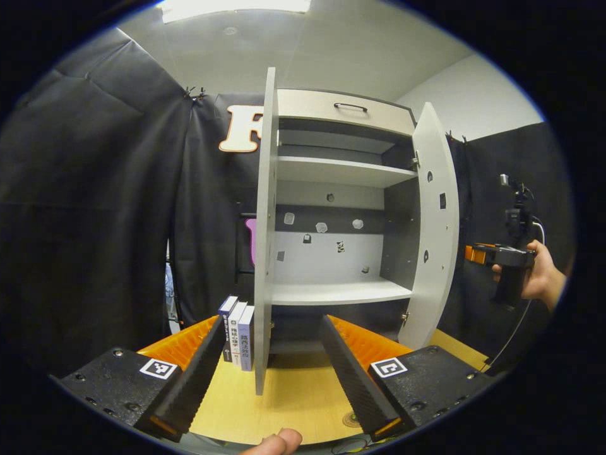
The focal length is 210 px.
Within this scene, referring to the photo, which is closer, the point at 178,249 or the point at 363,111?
the point at 363,111

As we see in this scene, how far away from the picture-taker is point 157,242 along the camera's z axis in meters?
0.61

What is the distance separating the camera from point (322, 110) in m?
0.52

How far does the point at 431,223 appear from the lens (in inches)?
19.98

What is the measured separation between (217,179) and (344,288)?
0.71 m

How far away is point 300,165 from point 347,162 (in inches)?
5.62

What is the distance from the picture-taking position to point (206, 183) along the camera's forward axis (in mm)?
785

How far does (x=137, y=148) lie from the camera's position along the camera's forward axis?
1.433ft

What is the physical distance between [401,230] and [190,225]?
84.5 cm

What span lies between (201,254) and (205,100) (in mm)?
910

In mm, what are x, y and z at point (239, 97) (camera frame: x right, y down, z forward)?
(-290, -757, 792)

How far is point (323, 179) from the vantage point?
76.4 centimetres

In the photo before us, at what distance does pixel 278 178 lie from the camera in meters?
0.76

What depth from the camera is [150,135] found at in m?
0.49

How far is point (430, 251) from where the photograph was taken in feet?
1.65

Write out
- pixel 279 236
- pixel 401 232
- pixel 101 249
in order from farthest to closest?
pixel 279 236, pixel 401 232, pixel 101 249

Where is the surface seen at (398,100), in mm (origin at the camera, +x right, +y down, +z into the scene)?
(1126, -1572, 1639)

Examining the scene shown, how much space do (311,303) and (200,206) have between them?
632 millimetres

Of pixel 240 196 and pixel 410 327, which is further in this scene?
pixel 240 196

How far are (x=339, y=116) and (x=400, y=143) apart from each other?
0.28m

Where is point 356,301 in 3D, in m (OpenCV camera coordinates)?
(0.165, 0.244, 0.544)

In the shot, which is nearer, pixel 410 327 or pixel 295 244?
pixel 410 327

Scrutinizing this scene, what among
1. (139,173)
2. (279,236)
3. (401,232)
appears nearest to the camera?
(139,173)
